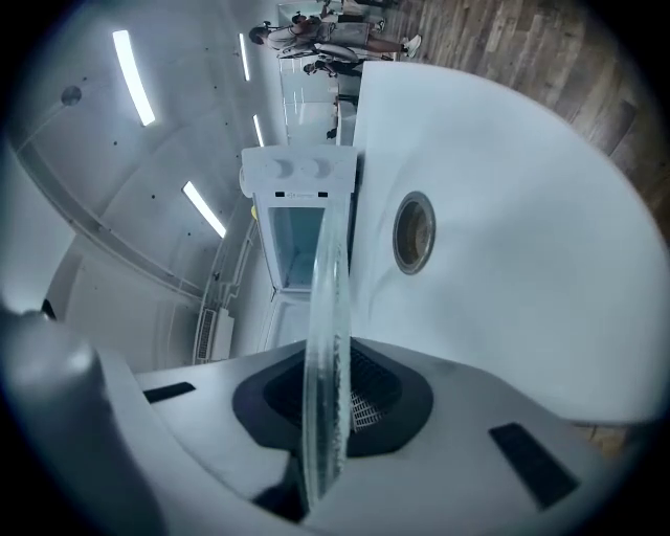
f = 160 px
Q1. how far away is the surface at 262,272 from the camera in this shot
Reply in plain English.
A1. Around 330 cm.

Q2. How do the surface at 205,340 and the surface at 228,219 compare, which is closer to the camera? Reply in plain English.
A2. Closer: the surface at 205,340

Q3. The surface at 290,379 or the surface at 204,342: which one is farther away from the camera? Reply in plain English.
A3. The surface at 204,342 is deeper.

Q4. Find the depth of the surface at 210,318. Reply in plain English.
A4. Looks like 227 cm.

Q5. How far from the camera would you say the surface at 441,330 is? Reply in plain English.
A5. The surface at 441,330 sits about 8 cm away.

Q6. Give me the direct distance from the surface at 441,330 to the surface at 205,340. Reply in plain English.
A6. Estimated: 335 cm.

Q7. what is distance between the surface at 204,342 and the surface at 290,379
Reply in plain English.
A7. My estimate is 329 cm.

